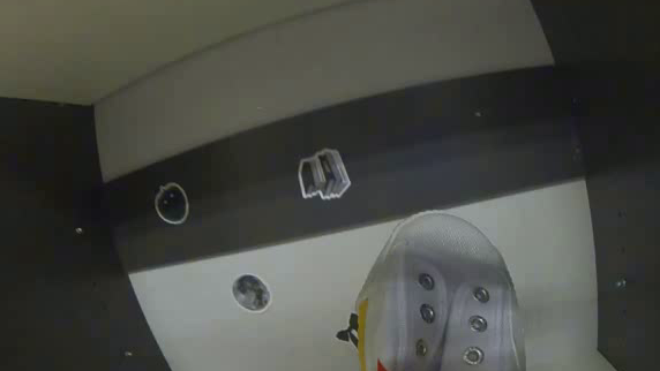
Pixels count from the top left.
### Work out how far the white shoe near <444, 310> is from the camera's viewpoint.
[A] 0.134 m
[B] 0.455 m
[C] 0.247 m
A

### I'd like to know the distance between the white shoe near <444, 310> and the point at <424, 0>.
[A] 1.093 m
[B] 0.578 m
[C] 2.067 m
[D] 0.306 m
D

### How far apart, point to point, are the point at <552, 63> and the point at <643, 149>?
[A] 0.277 m
[B] 0.141 m
B

### i need the depth for the point at <643, 149>
[A] 0.173 m
[B] 1.402 m
[C] 0.698 m
[D] 0.348 m
A

### Given the point at <564, 342> and the point at <454, 370>, return the one farther from the camera.
[A] the point at <454, 370>
[B] the point at <564, 342>
B

### Any idea how far the point at <475, 77> is from the point at <413, 211>?
[A] 0.317 m
[B] 0.696 m
[C] 1.530 m
[D] 0.144 m
D

